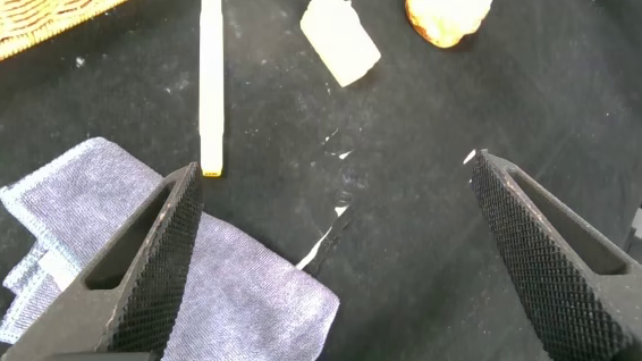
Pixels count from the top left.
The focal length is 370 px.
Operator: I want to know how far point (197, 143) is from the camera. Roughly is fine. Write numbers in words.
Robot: twenty-five centimetres
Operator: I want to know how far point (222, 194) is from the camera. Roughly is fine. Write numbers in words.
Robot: twenty-five centimetres
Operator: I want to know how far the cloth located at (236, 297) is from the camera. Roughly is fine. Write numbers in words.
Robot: twenty-one centimetres
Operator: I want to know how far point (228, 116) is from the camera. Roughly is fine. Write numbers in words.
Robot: twenty-six centimetres
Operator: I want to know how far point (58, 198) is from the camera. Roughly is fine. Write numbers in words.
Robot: nineteen centimetres
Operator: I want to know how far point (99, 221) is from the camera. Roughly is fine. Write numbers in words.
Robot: nineteen centimetres
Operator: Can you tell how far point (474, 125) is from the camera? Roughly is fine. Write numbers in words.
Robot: thirty-six centimetres
